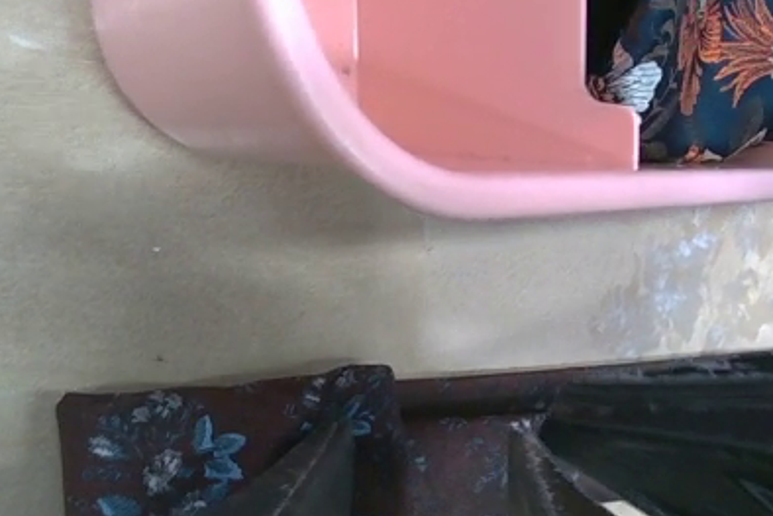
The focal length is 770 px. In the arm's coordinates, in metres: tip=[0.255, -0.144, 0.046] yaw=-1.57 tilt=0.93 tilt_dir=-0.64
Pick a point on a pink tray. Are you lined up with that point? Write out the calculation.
Pink tray: pixel (363, 6)
Going straight down, the gripper lands at: (383, 427)
Gap right in the picture: about 0.007 m (measured in the arm's xy plane; from this camera angle, the point appears left of the landing spot)
Gap up in the picture: about 0.088 m
Picture right, in the arm's axes = (cos(yaw), sin(yaw)) = (cos(-1.57), sin(-1.57)) = (0.001, -1.000)
Picture up, in the arm's axes = (-sin(yaw), cos(yaw)) = (1.000, 0.001)
Move = gap right * picture right + gap up * picture up = 0.007 * (0.001, -1.000) + 0.088 * (1.000, 0.001) = (0.088, -0.007) m
New position = tip + move = (0.255, -0.144) + (0.088, -0.007) = (0.343, -0.151) m
Length of the move = sqrt(0.088^2 + (-0.007)^2) = 0.088 m
Lined up (within 0.02 m)? 0.088 >= 0.02, so no
